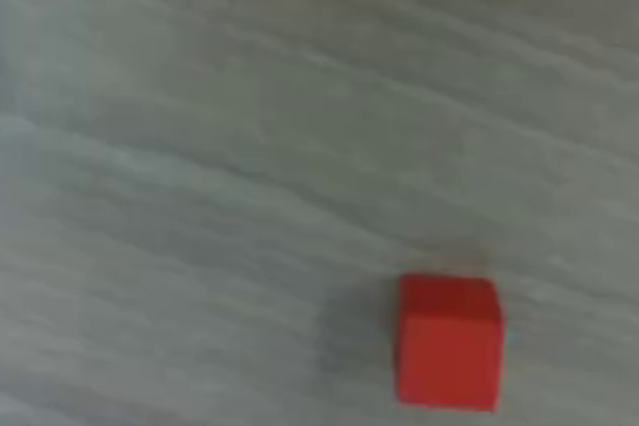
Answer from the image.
Estimate depth: the red cube located at 452,324. Give it in millimetres. 318mm.
What would you say the width of the red cube located at 452,324 is in millimetres? 26mm.
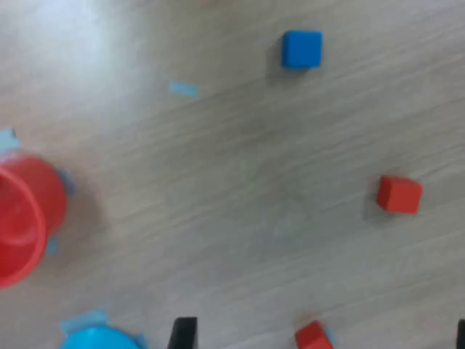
Estimate depth: the dark blue cube located at 302,46. Give it in millimetres. 337mm.
What would you say the width of the dark blue cube located at 302,46 is in millimetres? 31mm.
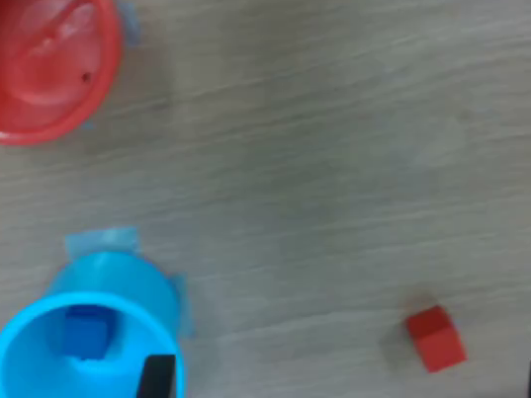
Estimate depth: the blue bin located at 31,367. Give it in millimetres. 346mm.
